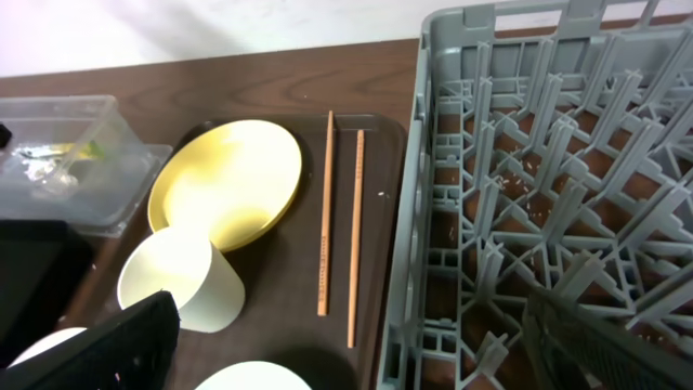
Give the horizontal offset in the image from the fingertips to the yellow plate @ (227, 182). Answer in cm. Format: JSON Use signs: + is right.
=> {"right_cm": -14.0}
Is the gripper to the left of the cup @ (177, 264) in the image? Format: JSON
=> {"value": false}
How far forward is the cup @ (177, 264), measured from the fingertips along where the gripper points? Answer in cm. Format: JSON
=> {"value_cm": 16.5}
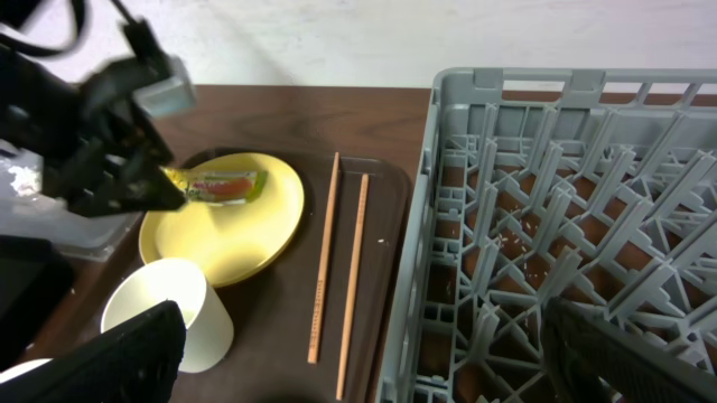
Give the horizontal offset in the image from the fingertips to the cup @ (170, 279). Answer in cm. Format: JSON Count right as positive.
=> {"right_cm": -14.7}
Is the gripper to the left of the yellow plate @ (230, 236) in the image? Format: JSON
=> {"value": false}
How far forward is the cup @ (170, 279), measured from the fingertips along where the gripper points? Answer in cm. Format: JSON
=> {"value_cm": 16.2}
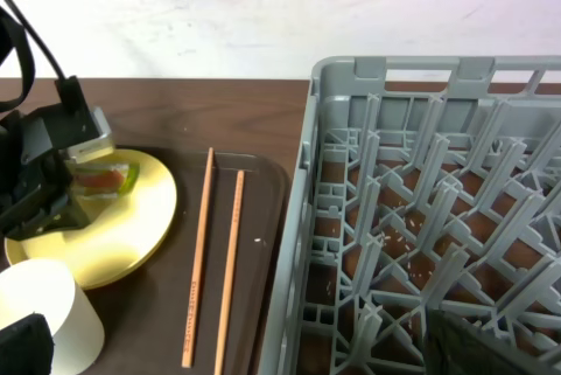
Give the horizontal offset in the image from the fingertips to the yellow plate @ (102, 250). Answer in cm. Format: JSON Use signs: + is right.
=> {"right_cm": -13.3}
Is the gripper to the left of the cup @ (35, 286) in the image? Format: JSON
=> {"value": false}
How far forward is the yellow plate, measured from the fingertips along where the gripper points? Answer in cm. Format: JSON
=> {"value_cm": 26.1}
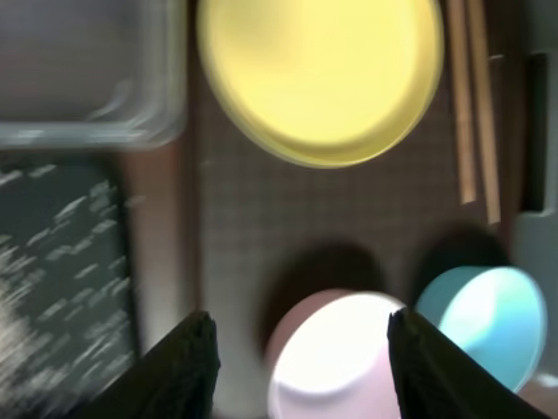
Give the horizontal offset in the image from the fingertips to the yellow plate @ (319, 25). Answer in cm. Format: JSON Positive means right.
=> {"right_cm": 1.6}
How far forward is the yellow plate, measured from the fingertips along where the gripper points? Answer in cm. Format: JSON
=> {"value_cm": 26.6}
